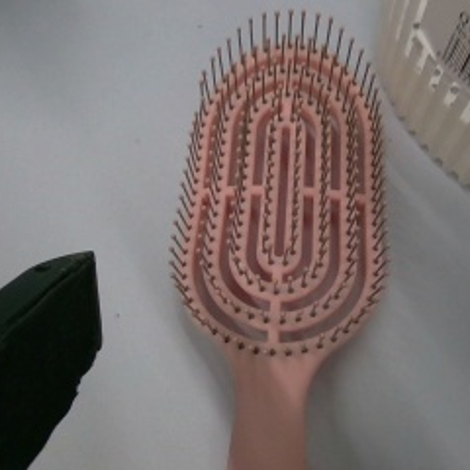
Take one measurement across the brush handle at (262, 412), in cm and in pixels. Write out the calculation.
Actual size ≈ 1.9 cm
Edges: (235, 412), (304, 414)
Size in the image = √((304 − 235)² + (414 − 412)²) = 69 px
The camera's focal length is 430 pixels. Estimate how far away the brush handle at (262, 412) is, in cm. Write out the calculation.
Distance = focal length × actual size ÷ size in the image = 430 × 1.9 ÷ 69 = 11.8 cm
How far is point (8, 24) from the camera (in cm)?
20.7
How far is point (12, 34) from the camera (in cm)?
20.4
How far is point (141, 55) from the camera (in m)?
0.195
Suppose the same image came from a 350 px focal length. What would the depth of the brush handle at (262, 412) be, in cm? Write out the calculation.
Distance = focal length × actual size ÷ size in the image = 350 × 1.9 ÷ 69 = 9.6 cm
